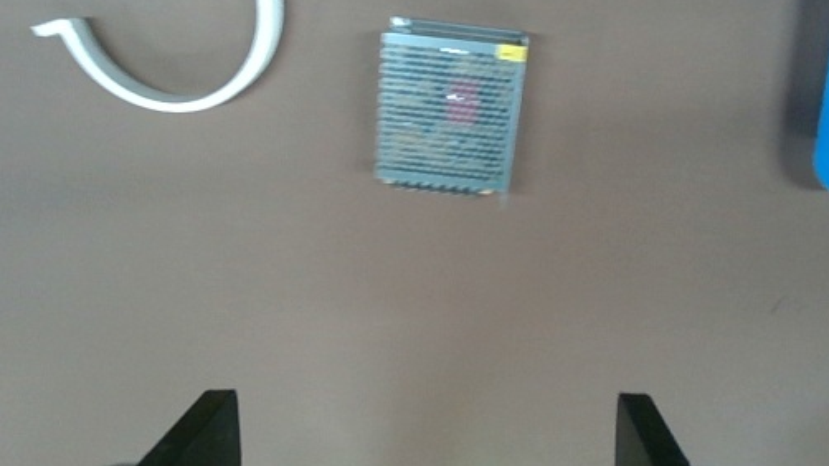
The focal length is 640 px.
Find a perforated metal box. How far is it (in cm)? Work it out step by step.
Location: (453, 78)
Edge pixels: (437, 191), (457, 23)
Size in the image = √((457 − 437)² + (191 − 23)²) = 169 px
True size ≈ 12.6 cm
Depth = focal length × true size ÷ size in the image = 640 × 12.6 ÷ 169 = 47.7 cm
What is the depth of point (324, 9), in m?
0.47
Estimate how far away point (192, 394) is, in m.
0.61
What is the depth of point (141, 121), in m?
0.51
